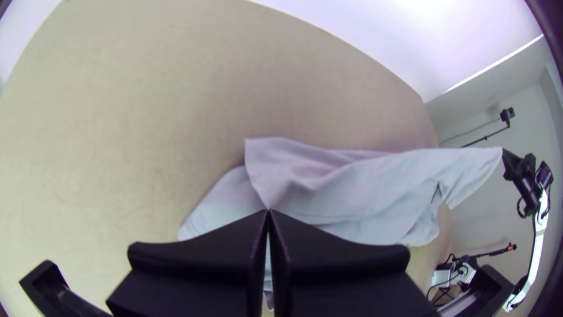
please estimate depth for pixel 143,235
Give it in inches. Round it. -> Roughly 6in
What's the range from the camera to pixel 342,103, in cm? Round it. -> Roughly 33cm
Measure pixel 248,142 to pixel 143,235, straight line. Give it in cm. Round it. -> Roughly 14cm
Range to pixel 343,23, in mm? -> Roughly 387mm
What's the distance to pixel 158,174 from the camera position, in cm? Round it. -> Roughly 17cm
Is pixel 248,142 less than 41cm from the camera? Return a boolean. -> True
